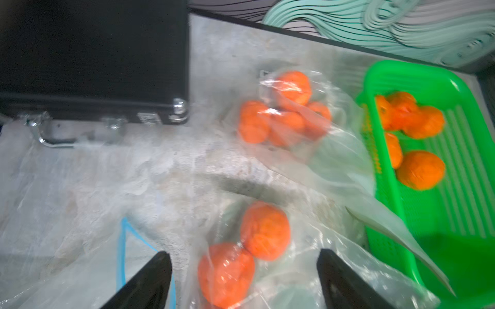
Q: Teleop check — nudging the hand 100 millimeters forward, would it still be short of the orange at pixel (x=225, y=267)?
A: No
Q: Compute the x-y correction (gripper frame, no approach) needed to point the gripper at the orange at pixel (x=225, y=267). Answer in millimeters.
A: 24 millimeters to the left, then 129 millimeters down
